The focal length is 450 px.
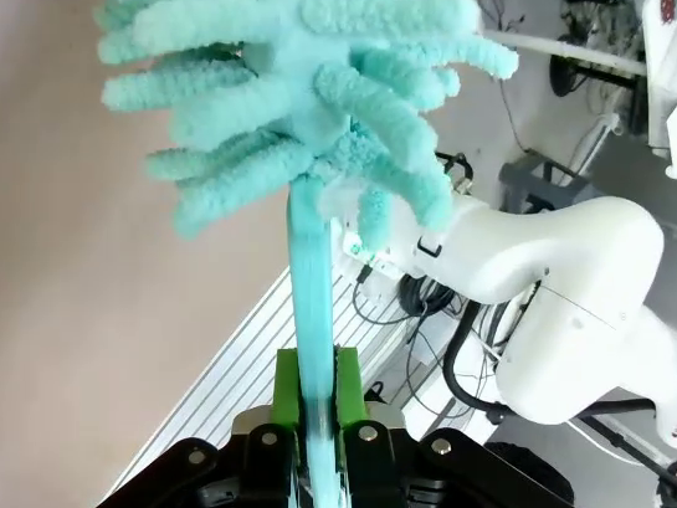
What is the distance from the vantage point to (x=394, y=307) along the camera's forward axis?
823 millimetres

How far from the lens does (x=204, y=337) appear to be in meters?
0.406

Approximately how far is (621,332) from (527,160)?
210.8cm

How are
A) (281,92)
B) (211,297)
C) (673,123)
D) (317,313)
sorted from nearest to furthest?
(281,92) < (317,313) < (211,297) < (673,123)

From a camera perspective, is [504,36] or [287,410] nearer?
[287,410]

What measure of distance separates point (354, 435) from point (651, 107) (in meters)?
1.586

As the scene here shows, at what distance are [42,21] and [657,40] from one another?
1531 mm

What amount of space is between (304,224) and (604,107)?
330.5cm

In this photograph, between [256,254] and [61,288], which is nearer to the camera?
[61,288]

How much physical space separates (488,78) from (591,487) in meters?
2.160

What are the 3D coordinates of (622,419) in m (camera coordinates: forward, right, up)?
(2.018, 1.573, -0.886)

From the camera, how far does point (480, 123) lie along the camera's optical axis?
1893mm

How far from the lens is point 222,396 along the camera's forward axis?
499 mm

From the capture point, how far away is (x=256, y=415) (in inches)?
4.74

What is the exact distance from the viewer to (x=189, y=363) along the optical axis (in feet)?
1.337

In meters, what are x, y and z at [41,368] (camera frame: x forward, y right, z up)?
(0.309, -0.246, -0.094)

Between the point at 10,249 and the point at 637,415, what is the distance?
2.685 m

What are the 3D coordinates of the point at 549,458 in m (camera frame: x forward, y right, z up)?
(2.172, 1.204, -1.140)

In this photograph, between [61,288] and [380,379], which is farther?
[380,379]

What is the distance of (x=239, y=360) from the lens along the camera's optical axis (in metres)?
0.493

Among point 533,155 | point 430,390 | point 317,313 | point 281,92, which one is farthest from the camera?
point 533,155

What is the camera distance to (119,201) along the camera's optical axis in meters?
0.304

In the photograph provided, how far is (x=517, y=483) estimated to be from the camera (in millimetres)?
88
